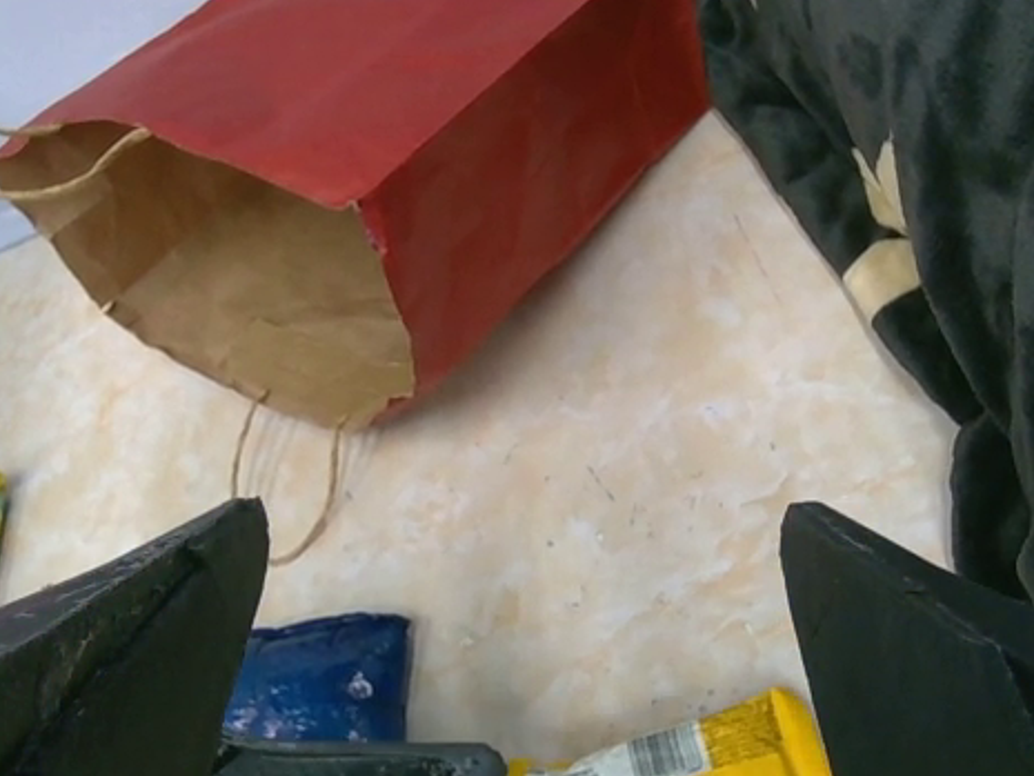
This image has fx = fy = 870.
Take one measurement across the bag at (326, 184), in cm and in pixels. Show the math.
Physical size ≈ 39.8 cm
Edges: (87, 290), (695, 22)
Size in the image = √((695 - 87)² + (290 - 22)²) = 664 px
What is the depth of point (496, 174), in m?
0.378
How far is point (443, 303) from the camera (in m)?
0.373
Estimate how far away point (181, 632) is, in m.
0.114
